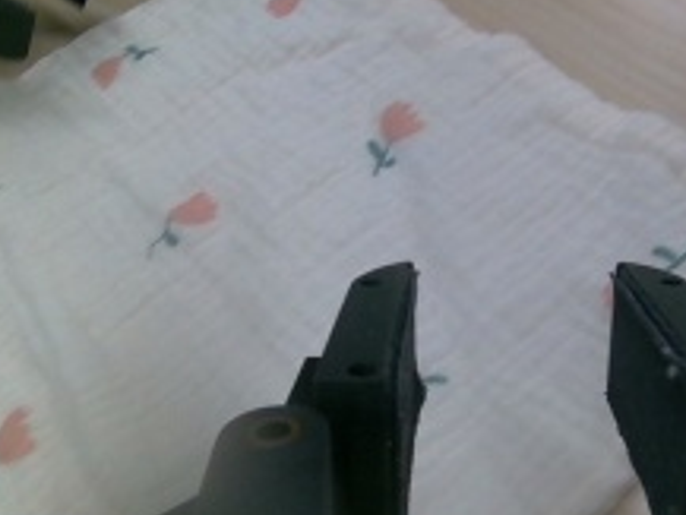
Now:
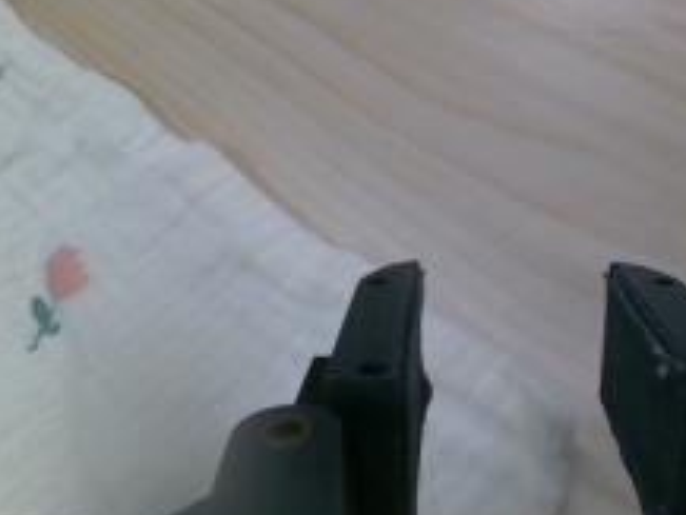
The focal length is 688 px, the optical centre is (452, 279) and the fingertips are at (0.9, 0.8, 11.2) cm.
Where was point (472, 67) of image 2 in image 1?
out of view
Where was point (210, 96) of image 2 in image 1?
[501, 5]
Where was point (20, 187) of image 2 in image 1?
[347, 63]
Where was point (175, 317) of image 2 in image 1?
[498, 157]
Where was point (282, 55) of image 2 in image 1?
out of view
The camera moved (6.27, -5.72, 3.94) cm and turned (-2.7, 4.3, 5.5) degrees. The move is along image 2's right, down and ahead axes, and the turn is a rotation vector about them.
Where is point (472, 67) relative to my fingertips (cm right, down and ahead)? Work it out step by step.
Match in image 1: out of view, so can't triangulate
Estimated depth ~ 19.1 cm
Right of the camera = (x - centre x) * depth / focal length = (472 - 452) * 19.1 / 688 = 0.6 cm
Down from the camera = (y - centre y) * depth / focal length = (67 - 279) * 19.1 / 688 = -5.9 cm
Offset = (right, down, depth) - fingertips = (0.6, -5.9, 19.1) - (0.9, 0.8, 11.2) = (-0.3, -6.7, 7.9) cm
Would closing now pinch that exact spot? no
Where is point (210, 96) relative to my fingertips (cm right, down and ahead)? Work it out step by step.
Match in image 1: (501, 5)
Lens distortion: small
With the camera's turn undone = (501, 5) rotated by (2.7, -4.3, -5.5) degrees = (421, -34)
Disparity in x = 421 - 210 = 211 px
Pixels from centre = 421 - 452 = -31 px
Depth = (focal length * move right - pixels from centre * move ahead) / disparity = (688 * 6.27 - (-31) * 3.94) / 211 = (4313.76 - (-122.14)) / 211 = 4435.9 / 211 = 21.0 cm
Right of the camera = (x - centre x) * depth / focal length = (210 - 452) * 21.0 / 688 = -7.4 cm
Down from the camera = (y - centre y) * depth / focal length = (96 - 279) * 21.0 / 688 = -5.6 cm
Offset = (right, down, depth) - fingertips = (-7.4, -5.6, 21.0) - (0.9, 0.8, 11.2) = (-8.3, -6.4, 9.8) cm
Would closing now pinch that exact spot? no
